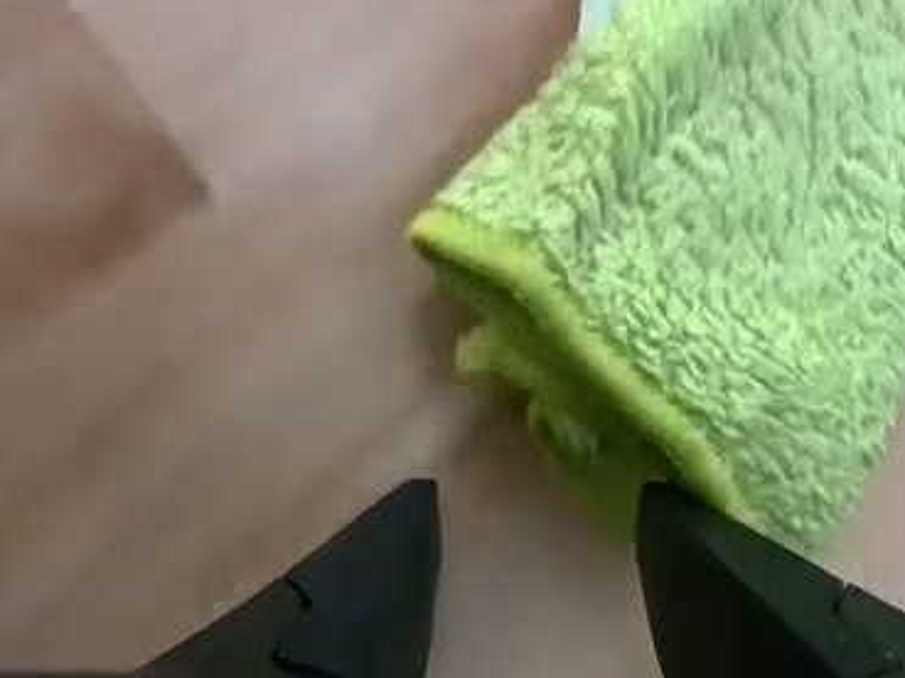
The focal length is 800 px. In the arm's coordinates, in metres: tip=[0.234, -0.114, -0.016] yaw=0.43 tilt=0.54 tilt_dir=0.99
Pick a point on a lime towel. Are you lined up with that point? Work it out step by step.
Lime towel: pixel (707, 229)
Going straight down, the gripper lands at: (541, 518)
Offset right in the image: about 0.021 m
Offset up in the image: about 0.040 m
Image right, in the arm's axes = (cos(yaw), sin(yaw)) = (cos(0.43), sin(0.43)) = (0.909, 0.417)
Image up, in the arm's axes = (-sin(yaw), cos(yaw)) = (-0.417, 0.909)
Move = offset right * image right + offset up * image up = 0.021 * (0.909, 0.417) + 0.040 * (-0.417, 0.909) = (0.002, 0.045) m
Target = tip + move = (0.234, -0.114) + (0.002, 0.045) = (0.236, -0.069) m
Length of the move = sqrt(0.002^2 + 0.045^2) = 0.045 m
Lined up (within 0.02 m)? 0.045 >= 0.02, so no
